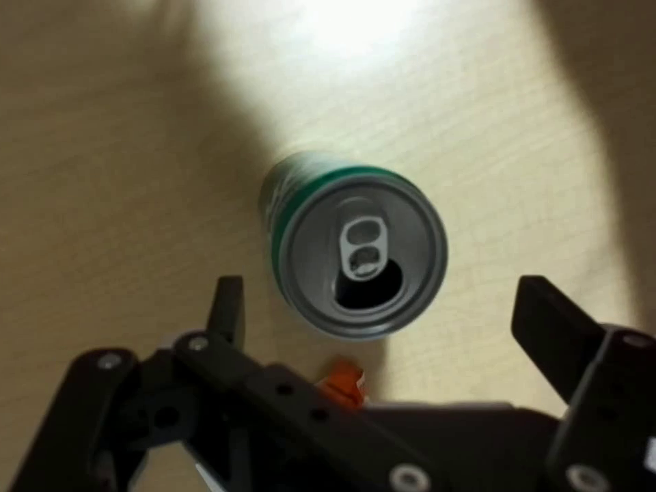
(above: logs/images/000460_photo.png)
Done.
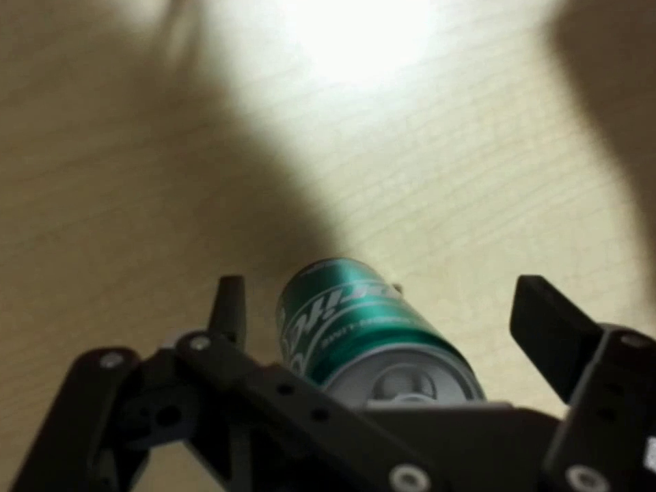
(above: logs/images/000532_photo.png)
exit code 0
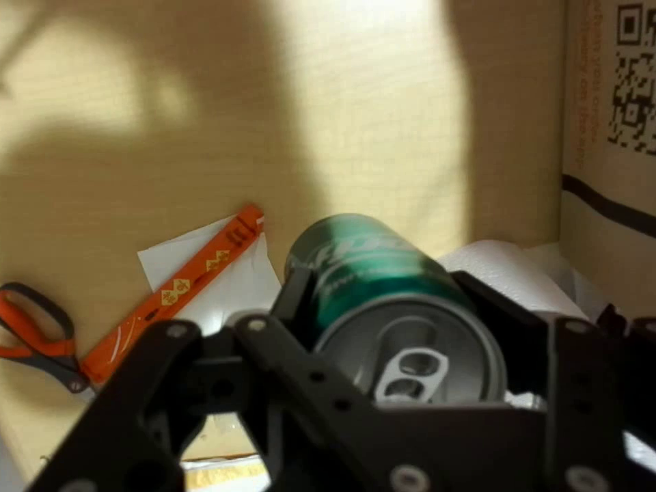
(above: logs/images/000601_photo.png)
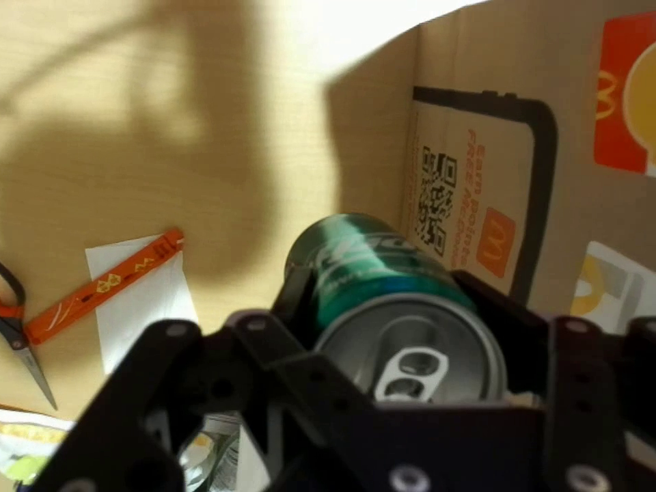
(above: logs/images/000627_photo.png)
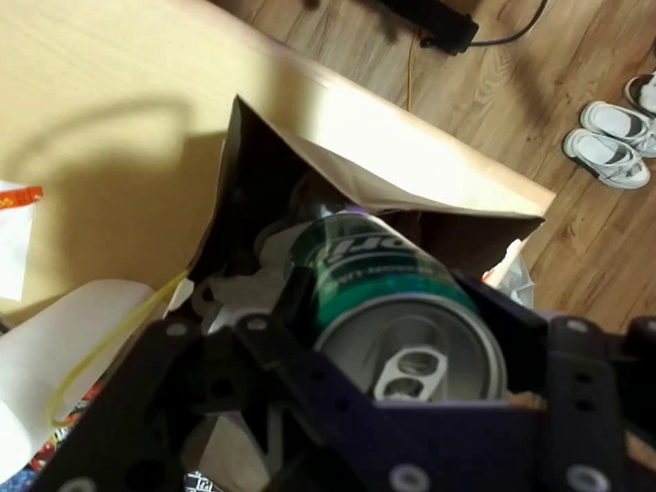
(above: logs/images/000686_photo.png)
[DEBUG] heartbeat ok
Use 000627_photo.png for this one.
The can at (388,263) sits 14.0 centimetres from the camera.
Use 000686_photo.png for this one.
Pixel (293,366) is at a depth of 9.9 centimetres.
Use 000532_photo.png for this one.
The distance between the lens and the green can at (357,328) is 15.5 centimetres.
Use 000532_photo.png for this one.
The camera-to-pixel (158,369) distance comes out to 11.1 centimetres.
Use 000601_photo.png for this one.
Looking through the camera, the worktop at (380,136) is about 37.8 centimetres away.
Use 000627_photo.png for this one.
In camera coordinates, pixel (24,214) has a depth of 50.0 centimetres.
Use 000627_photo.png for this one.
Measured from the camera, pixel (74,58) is 45.6 centimetres away.
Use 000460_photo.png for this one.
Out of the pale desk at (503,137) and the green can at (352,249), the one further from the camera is the pale desk.
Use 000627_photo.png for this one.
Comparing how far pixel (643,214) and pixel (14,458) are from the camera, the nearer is pixel (643,214).
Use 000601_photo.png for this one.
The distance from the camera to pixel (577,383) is 9.8 centimetres.
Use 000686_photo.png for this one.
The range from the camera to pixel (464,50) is 134.2 centimetres.
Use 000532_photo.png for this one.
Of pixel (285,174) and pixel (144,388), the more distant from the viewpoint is pixel (285,174).
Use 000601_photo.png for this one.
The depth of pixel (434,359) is 13.2 centimetres.
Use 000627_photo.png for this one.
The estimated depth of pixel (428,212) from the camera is 44.5 centimetres.
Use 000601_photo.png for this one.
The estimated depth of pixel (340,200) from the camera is 39.5 centimetres.
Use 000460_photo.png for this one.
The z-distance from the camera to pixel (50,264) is 23.7 centimetres.
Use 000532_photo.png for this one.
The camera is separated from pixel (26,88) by 20.0 centimetres.
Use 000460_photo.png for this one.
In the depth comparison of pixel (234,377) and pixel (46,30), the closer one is pixel (234,377).
